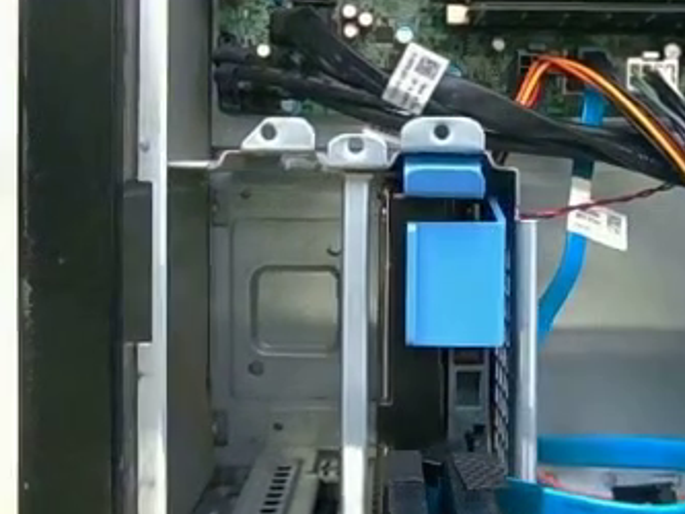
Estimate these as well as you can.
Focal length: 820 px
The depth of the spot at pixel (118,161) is 0.158 meters.
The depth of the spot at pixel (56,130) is 0.156 meters.
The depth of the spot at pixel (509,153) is 0.257 meters.
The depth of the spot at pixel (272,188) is 0.329 meters.
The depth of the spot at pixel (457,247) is 0.171 meters.
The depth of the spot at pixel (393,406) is 0.180 meters.
